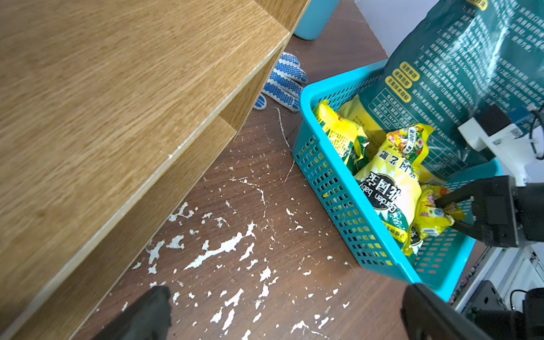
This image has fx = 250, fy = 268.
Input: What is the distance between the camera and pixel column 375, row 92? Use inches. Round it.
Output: 13 in
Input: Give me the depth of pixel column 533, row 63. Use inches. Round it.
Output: 10 in
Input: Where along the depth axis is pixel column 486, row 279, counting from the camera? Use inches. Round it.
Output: 18 in
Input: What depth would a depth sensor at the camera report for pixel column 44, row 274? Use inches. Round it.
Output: 4 in
